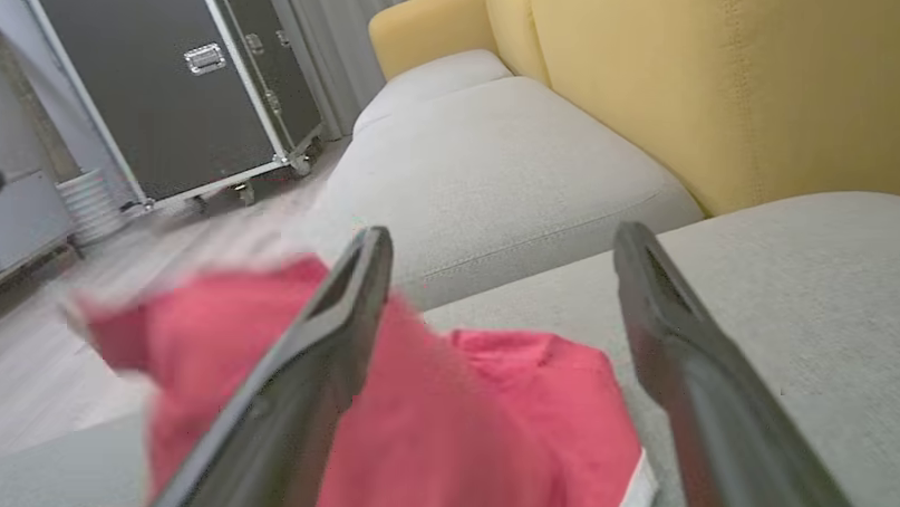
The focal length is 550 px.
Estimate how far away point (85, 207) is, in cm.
286.2
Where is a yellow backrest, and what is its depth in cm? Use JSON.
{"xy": [765, 1], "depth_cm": 49.9}
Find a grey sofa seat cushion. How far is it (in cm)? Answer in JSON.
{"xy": [497, 178], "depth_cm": 71.9}
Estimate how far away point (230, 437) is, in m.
0.065
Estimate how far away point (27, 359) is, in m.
1.665
